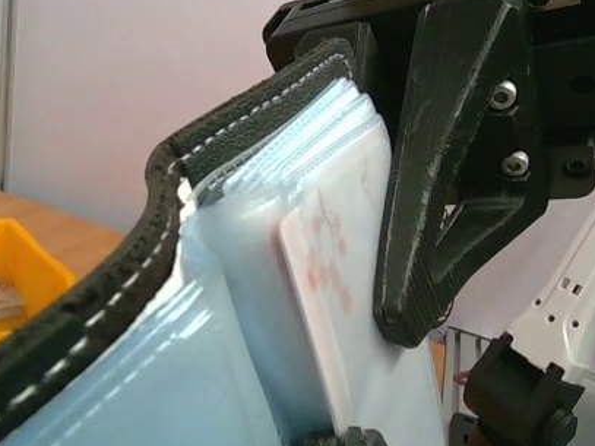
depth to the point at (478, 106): 12 centimeters
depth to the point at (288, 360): 8 centimeters
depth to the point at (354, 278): 10 centimeters
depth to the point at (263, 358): 8 centimeters
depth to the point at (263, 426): 8 centimeters
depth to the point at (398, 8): 14 centimeters
